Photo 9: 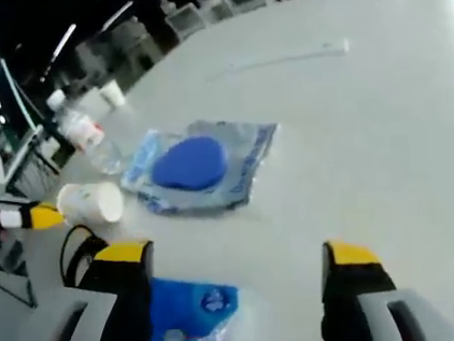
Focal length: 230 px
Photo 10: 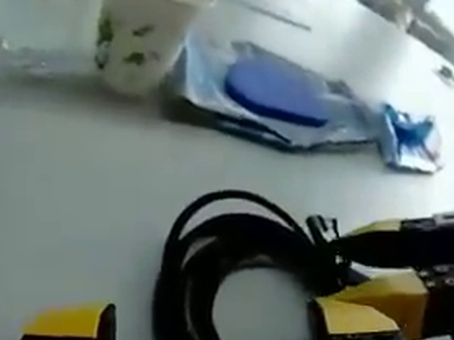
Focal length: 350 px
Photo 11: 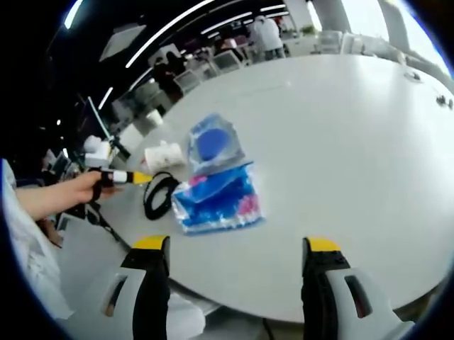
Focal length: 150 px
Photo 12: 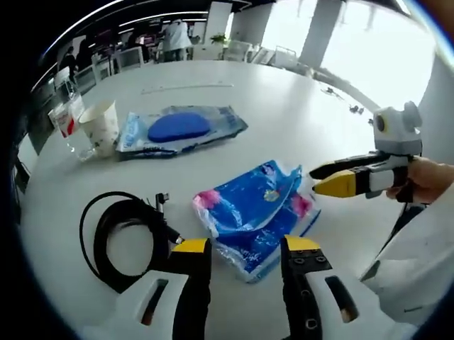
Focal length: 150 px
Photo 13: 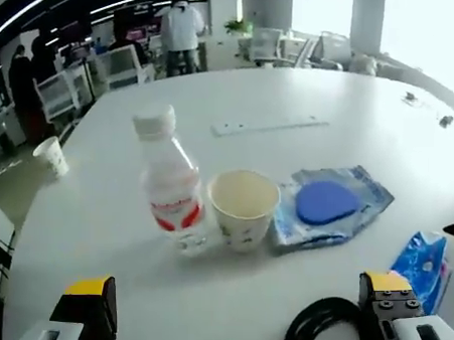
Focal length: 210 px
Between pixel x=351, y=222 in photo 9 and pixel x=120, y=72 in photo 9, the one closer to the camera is pixel x=351, y=222 in photo 9.
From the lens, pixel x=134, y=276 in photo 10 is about 15 cm away.
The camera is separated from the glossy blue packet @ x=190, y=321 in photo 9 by 14 cm.
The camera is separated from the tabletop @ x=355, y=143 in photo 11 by 19 cm.
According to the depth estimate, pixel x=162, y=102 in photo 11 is 381 cm from the camera.
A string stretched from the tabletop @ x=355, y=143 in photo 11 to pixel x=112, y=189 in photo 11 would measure 54 cm.
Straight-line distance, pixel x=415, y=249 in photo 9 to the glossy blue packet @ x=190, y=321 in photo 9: 17 cm.
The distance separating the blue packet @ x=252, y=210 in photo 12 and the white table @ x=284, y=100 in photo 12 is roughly 42 cm.
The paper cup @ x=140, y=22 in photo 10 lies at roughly 18 cm from the camera.
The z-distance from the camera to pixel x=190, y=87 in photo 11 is 256 cm.
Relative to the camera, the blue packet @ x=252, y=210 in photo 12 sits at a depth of 16 cm.
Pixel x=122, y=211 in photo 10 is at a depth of 17 cm.
